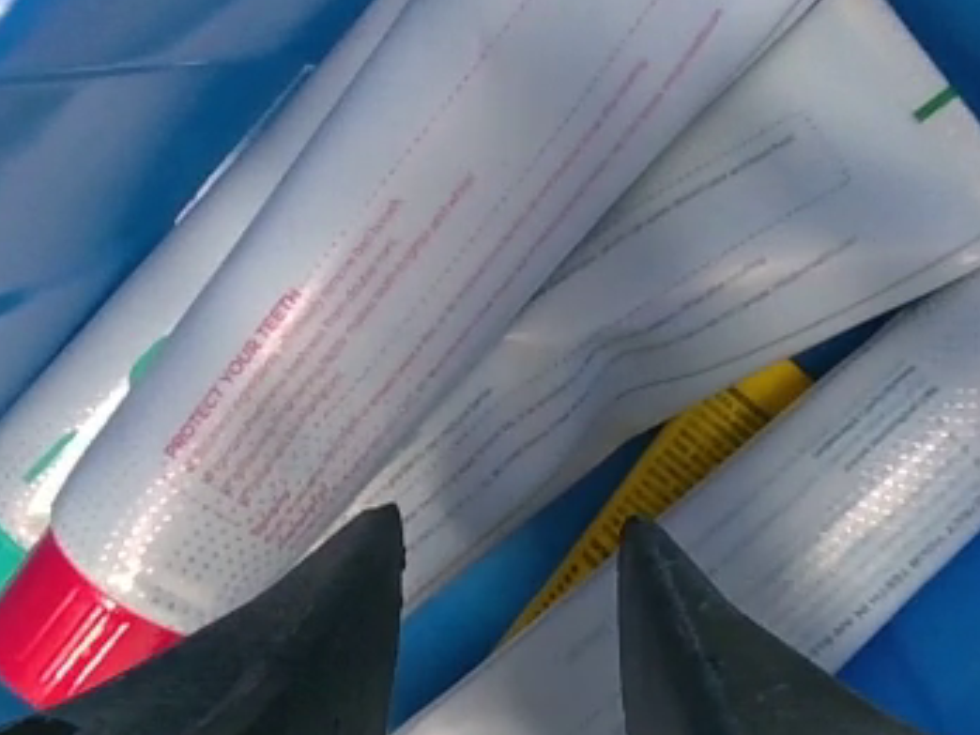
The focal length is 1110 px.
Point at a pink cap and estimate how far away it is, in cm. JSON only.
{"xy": [60, 637], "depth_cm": 14.6}
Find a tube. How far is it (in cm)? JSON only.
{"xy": [868, 485], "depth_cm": 16.3}
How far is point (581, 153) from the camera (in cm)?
14.9
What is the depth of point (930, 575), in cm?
16.8
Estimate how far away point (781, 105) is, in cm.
16.2
